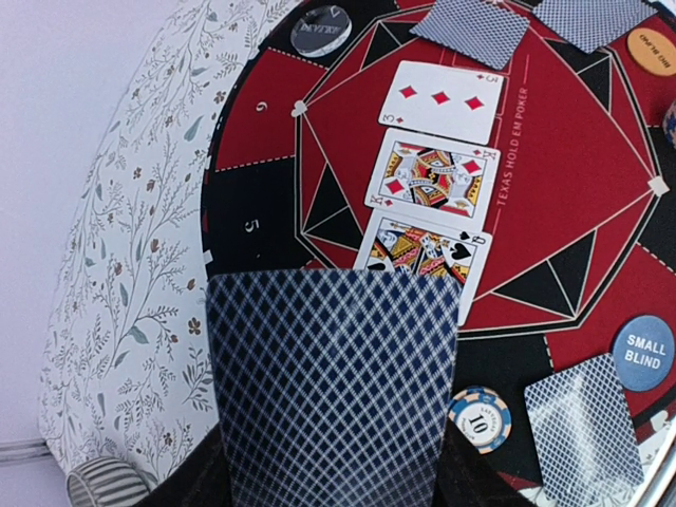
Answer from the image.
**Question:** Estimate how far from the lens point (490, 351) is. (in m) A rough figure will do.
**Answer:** Point (490, 351) lies at roughly 0.21 metres from the camera.

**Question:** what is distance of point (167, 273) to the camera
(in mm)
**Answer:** The camera is separated from point (167, 273) by 333 millimetres.

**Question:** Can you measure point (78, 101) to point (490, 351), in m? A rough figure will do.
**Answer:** The straight-line distance between point (78, 101) and point (490, 351) is 0.56 metres.

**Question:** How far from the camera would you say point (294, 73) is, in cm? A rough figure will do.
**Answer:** The depth of point (294, 73) is 31 centimetres.

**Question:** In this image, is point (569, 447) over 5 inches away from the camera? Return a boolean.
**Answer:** true

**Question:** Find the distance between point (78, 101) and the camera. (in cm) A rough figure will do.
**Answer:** Point (78, 101) sits 39 centimetres from the camera.

